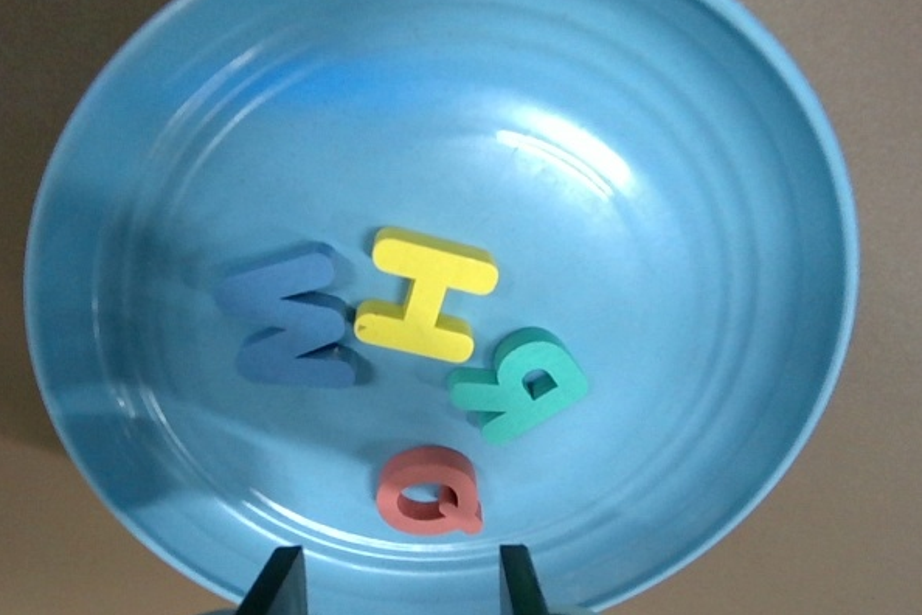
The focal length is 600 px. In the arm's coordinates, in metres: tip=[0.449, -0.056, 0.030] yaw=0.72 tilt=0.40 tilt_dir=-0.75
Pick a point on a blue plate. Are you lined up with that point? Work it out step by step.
Blue plate: pixel (615, 134)
Going straight down, the gripper lands at: (401, 510)
Error right in the picture ≈ 0.052 m
Error up in the picture ≈ 0.109 m
Picture right, in the arm's axes = (cos(yaw), sin(yaw)) = (cos(0.72), sin(0.72)) = (0.752, 0.659)
Picture up, in the arm's axes = (-sin(yaw), cos(yaw)) = (-0.659, 0.752)
Move = error right × picture right + error up × picture up = 0.052 × (0.752, 0.659) + 0.109 × (-0.659, 0.752) = (-0.033, 0.116) m
New position = tip + move = (0.449, -0.056) + (-0.033, 0.116) = (0.416, 0.060) m
Distance to move = √((-0.033)² + 0.116²) = 0.121 m
Lined up (within 0.02 m)? 0.121 ≥ 0.02, so no
